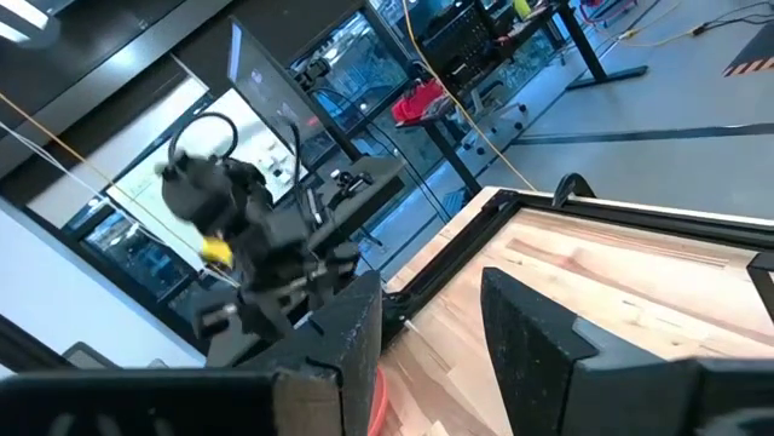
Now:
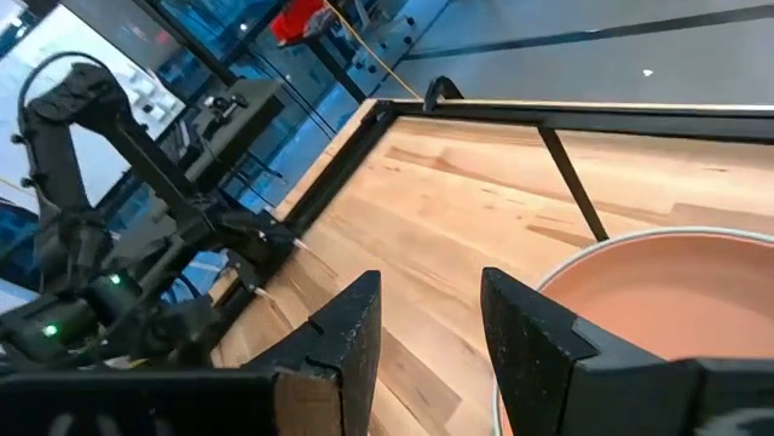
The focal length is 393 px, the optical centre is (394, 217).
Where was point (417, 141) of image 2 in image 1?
[543, 236]
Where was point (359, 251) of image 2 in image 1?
[477, 347]
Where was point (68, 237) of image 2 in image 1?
hidden
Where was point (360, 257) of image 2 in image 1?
[477, 354]
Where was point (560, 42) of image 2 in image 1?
[691, 137]
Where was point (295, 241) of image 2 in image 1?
[405, 321]
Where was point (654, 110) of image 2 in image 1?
out of view
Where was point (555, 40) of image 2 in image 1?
[685, 134]
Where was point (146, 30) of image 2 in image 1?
[301, 115]
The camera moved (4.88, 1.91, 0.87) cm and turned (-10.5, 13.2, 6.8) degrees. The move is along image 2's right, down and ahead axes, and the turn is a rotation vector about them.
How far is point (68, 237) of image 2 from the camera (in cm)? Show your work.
Match in image 1: hidden, so can't triangulate
Depth by eye: about 43.7 cm
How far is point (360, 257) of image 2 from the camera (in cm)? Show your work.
Match in image 1: (477, 354)
Lens distortion: small
Without the rotation = (477, 354) rotated by (10.5, -13.2, -6.8) degrees = (394, 270)
Shift in x = 394 - 360 = 34 px
Pixels from centre = 394 - 394 = 0 px
Depth = (focal length * move right - pixels from centre * move ahead) / shift = (393 * 4.88 - 0 * 0.87) / 34 = (1917.84 - 0) / 34 = 1917.84 / 34 = 56.4 cm
